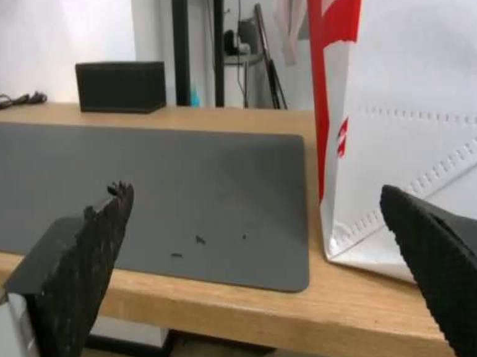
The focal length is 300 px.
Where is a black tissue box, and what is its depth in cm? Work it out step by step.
Location: (113, 87)
Opposite edges: (78, 87), (164, 87)
Size in pixels = 164 - 78 = 86 px
True size ≈ 22.6 cm
Distance from the camera = focal length × true size / size in pixels = 300 × 22.6 / 86 = 78.8 cm
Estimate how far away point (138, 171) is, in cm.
45.2
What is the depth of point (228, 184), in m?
0.409
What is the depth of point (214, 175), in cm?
43.5
